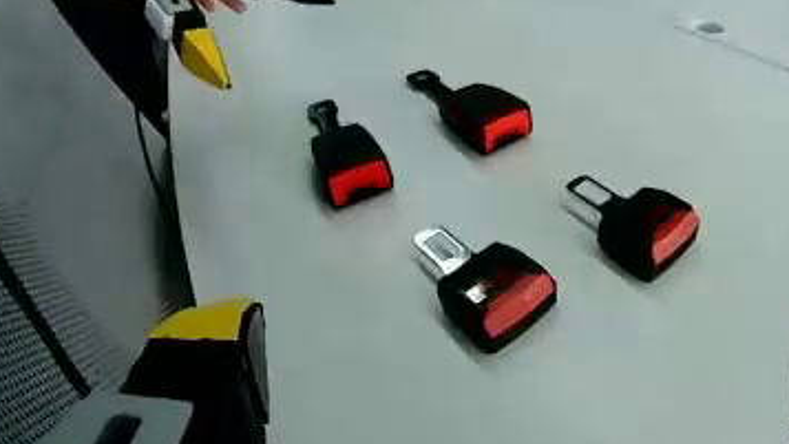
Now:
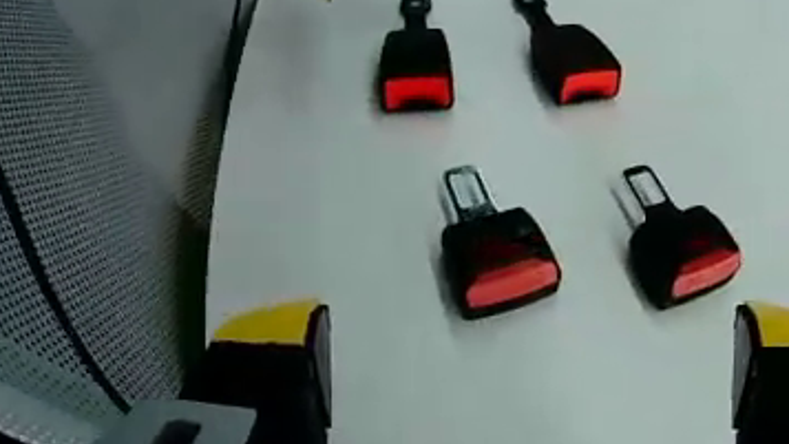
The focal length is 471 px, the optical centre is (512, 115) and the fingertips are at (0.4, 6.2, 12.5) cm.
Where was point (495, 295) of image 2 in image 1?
[509, 318]
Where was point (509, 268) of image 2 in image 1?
[512, 291]
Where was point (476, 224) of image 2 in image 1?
[464, 268]
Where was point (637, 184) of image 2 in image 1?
[583, 192]
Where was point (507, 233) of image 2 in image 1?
[496, 264]
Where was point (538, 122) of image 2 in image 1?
[472, 175]
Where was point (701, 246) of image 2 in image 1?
[659, 217]
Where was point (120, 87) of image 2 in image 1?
[63, 243]
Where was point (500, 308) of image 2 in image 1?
[516, 330]
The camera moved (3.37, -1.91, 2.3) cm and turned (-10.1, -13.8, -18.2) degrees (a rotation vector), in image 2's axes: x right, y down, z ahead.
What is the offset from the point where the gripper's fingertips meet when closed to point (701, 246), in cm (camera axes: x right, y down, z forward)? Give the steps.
Match in image 1: (659, 217)
Lens distortion: too large to triangulate
Estimated depth: about 22.2 cm
Right of the camera: about 9.7 cm
Down from the camera: about 6.7 cm
Offset = (right, down, depth) - fingertips = (9.7, 6.7, 22.2) - (0.4, 6.2, 12.5) = (9.3, 0.5, 9.7) cm
Would closing now pinch that exact spot? no
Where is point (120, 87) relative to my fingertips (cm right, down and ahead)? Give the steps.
Match in image 1: (63, 243)
Lens distortion: too large to triangulate
Estimated depth: about 21.2 cm
Right of the camera: about -23.9 cm
Down from the camera: about -1.7 cm
Offset = (right, down, depth) - fingertips = (-23.9, -1.7, 21.2) - (0.4, 6.2, 12.5) = (-24.3, -7.9, 8.7) cm
Would closing now pinch that exact spot? no
